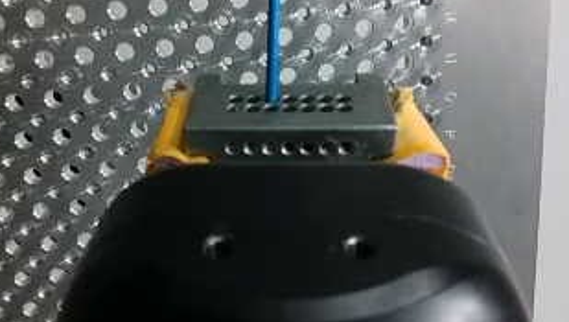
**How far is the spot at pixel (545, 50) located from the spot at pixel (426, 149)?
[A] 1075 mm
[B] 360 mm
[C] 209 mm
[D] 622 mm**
[C] 209 mm

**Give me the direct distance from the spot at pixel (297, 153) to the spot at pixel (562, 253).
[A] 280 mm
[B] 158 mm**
[A] 280 mm

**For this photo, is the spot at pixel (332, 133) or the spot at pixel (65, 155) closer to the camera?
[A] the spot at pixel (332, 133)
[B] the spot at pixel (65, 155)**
[A] the spot at pixel (332, 133)

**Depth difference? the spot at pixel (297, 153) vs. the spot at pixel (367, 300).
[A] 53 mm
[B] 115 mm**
[A] 53 mm

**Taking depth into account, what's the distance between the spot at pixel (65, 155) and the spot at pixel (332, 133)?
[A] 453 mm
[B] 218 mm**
[B] 218 mm

